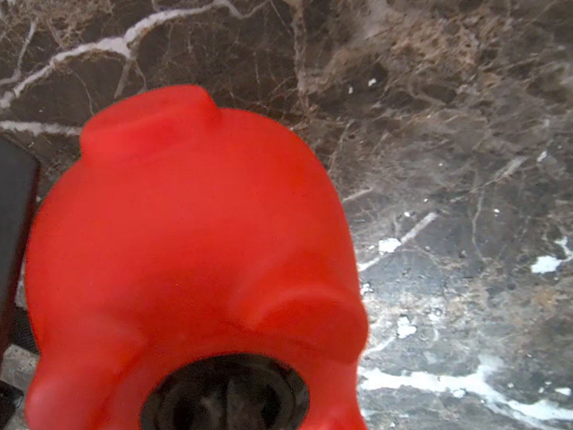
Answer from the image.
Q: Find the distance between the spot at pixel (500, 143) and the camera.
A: ~0.163m
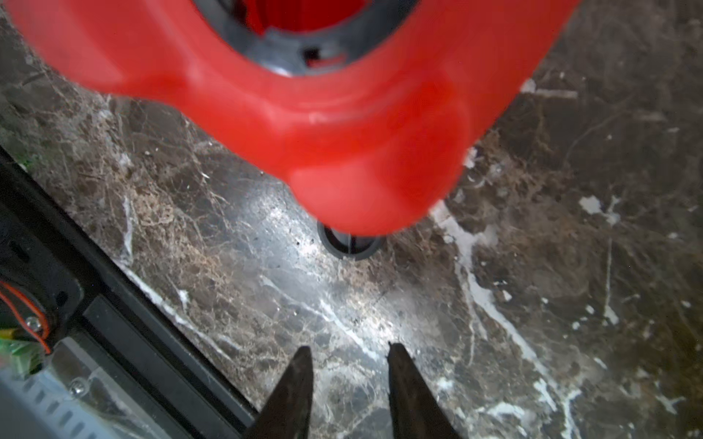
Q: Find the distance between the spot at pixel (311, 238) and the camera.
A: ~0.139m
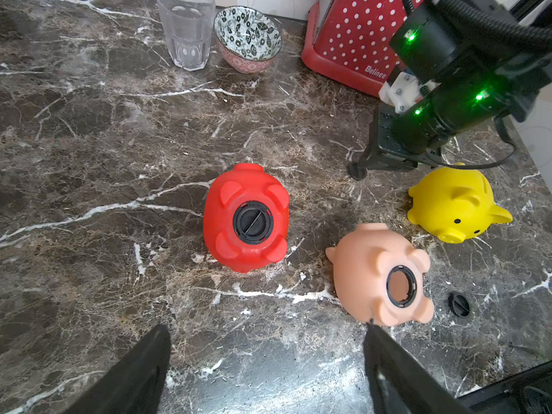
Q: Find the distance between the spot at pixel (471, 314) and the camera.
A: ~0.403m
